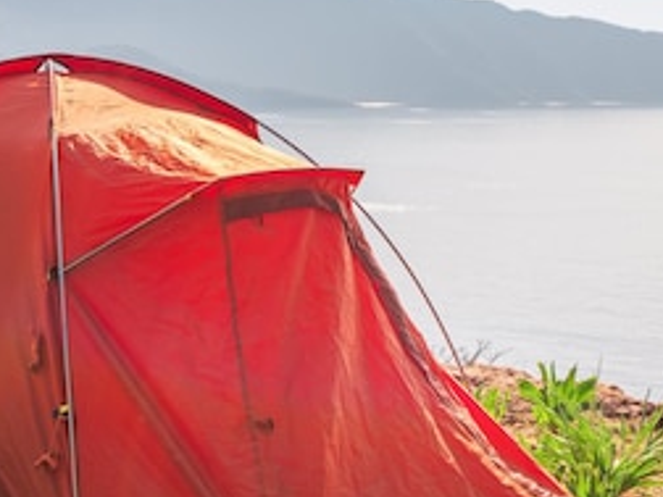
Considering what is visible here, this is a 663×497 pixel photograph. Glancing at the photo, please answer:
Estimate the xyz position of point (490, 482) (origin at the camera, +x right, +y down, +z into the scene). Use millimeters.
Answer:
(626, 929, 4729)

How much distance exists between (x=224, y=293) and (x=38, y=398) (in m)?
0.87

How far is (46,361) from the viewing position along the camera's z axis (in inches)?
180

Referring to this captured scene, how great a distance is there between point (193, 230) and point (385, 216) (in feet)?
105

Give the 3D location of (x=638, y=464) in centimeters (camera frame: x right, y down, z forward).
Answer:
(134, 95, 531)

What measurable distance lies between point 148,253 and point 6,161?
3.28 feet

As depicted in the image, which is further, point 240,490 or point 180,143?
point 180,143

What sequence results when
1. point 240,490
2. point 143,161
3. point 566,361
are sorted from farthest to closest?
point 566,361
point 143,161
point 240,490

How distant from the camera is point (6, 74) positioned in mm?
5898

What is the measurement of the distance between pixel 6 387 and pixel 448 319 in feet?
49.6

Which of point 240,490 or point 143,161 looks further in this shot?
point 143,161

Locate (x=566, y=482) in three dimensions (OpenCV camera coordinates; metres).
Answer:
(1.05, 1.05, 5.39)

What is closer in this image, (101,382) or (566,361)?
(101,382)

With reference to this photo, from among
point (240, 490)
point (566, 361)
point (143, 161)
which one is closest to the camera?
point (240, 490)

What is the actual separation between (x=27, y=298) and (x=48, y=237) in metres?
0.26

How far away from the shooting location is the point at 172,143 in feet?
16.6

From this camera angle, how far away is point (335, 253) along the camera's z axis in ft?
15.7

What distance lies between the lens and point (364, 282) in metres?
4.85

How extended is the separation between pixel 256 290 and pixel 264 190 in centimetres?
42

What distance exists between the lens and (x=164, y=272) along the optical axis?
4589 millimetres

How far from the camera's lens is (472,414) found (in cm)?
509

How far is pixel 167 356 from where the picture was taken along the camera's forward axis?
4417 millimetres

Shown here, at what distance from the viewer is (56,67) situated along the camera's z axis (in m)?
5.87
